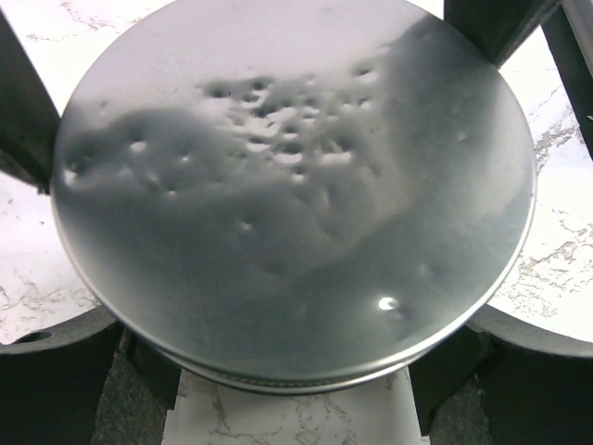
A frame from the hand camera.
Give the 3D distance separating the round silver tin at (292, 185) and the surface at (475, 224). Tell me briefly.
Best guess: 32 millimetres.
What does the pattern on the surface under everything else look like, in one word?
Marble
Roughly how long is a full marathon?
About 42.2 kilometres
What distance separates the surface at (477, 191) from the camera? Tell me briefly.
Somewhere near 63 millimetres.
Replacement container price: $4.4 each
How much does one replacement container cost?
One replacement container costs $4.4.
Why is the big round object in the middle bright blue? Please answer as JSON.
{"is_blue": false, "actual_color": "silver-grey"}
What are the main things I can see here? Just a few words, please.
Dented round metal tin, black gripper parts, veined white surface
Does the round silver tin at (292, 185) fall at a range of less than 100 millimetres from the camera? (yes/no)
yes
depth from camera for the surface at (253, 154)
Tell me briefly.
Roughly 65 millimetres from the viewpoint.
